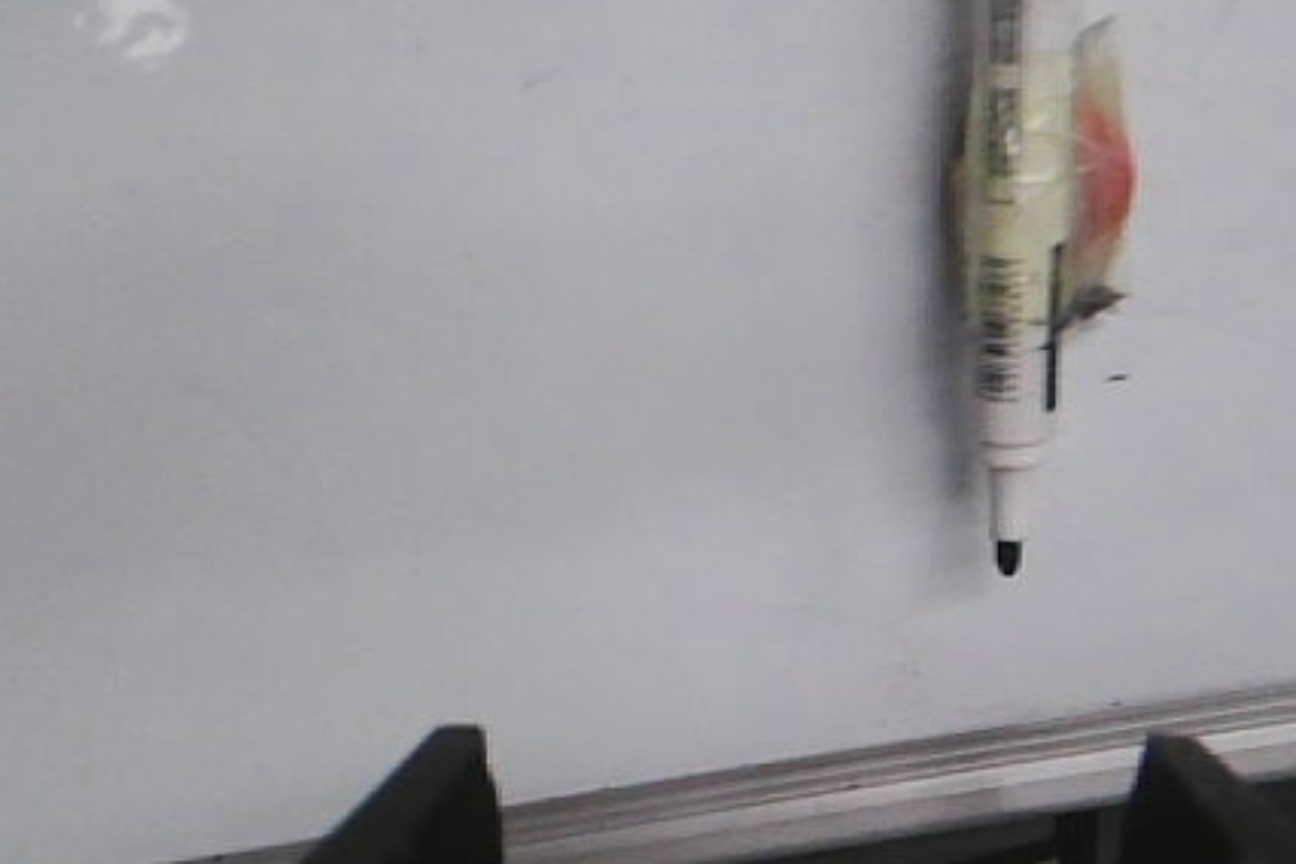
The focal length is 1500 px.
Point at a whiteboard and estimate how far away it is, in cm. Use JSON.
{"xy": [400, 317], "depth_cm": 25.4}
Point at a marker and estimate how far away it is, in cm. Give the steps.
Location: (1023, 174)
Endpoints: (965, 156), (1074, 160)
Size in pixels = √((1074 - 965)² + (160 - 156)²) = 109 px
True size ≈ 1.6 cm
Depth = focal length × true size / size in pixels = 1500 × 1.6 / 109 = 22.0 cm
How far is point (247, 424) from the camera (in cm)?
26.0
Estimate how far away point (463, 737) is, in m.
0.110
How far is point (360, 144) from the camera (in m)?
0.244
